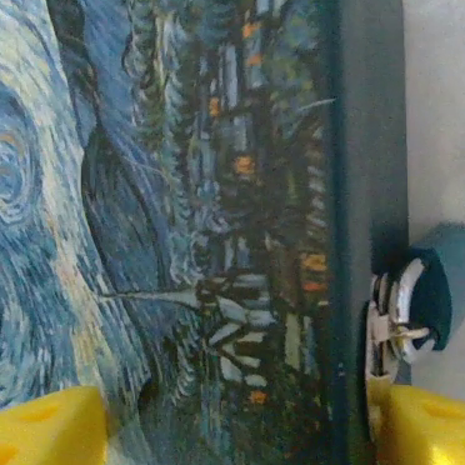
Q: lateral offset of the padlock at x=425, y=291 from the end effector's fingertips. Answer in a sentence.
The lateral offset of the padlock at x=425, y=291 from the gripper fingertips is 37 mm to the right.

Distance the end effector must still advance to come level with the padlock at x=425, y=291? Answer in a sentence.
The axial distance from the jaws to the padlock at x=425, y=291 is 15 mm.

